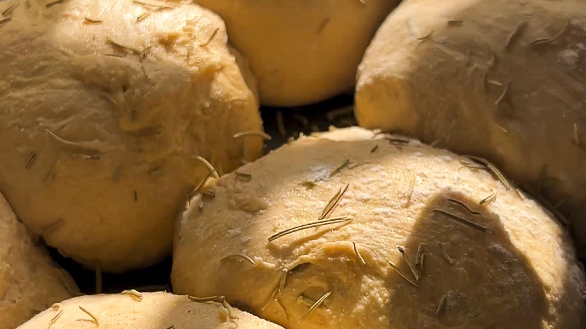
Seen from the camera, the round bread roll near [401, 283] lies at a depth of 25.7 cm.
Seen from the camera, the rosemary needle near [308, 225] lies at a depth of 26.7 cm.
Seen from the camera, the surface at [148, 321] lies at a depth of 25.7 cm.
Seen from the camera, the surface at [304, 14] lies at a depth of 32.5 cm.
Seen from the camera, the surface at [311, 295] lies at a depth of 26.2 cm.
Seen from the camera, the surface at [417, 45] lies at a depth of 30.1 cm.
